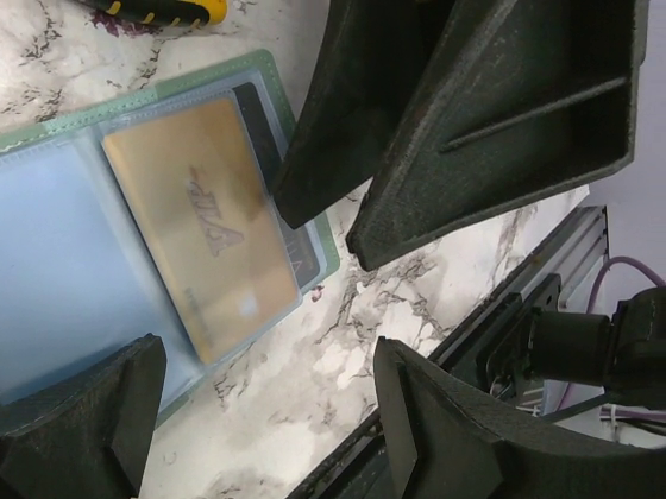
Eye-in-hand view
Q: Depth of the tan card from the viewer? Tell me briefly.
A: 16.3 cm.
